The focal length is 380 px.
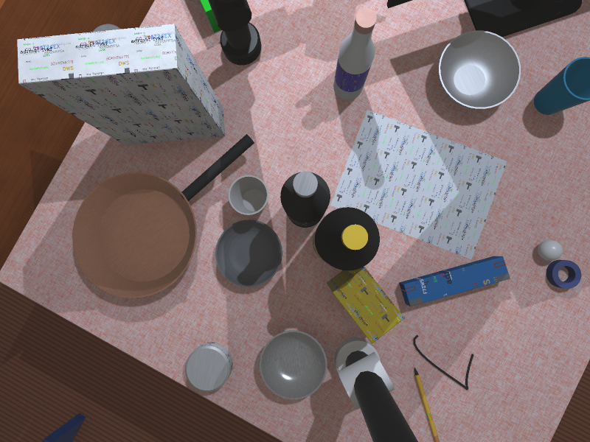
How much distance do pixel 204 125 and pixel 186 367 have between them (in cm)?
45.3

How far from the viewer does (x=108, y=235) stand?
767mm

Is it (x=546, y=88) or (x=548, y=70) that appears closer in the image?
(x=546, y=88)

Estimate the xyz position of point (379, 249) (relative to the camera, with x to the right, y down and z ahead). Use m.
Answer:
(0.167, 0.056, 0.755)

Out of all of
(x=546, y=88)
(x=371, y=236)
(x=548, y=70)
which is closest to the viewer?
(x=371, y=236)

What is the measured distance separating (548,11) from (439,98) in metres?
0.280

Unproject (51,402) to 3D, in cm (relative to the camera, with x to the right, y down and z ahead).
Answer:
(-96.4, 72.1, 151.3)

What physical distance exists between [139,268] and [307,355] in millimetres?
373

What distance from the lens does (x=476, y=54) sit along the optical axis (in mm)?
766

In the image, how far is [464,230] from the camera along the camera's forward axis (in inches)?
29.64

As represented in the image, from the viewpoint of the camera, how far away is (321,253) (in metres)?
0.523

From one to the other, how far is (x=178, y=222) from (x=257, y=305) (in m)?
0.229

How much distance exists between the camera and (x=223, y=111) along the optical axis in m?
0.778

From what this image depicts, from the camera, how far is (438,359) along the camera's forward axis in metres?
0.737

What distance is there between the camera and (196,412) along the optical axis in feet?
4.907

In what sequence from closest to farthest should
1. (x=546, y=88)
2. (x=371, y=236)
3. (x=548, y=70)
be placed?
(x=371, y=236)
(x=546, y=88)
(x=548, y=70)

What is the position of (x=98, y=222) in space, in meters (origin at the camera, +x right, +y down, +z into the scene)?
(-0.395, 0.004, 0.767)

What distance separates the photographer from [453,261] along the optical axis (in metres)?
0.750

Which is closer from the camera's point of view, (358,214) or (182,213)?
(358,214)

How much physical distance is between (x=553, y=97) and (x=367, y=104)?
0.337 metres

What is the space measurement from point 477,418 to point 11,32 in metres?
1.034

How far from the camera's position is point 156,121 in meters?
0.667

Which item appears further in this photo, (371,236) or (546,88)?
(546,88)
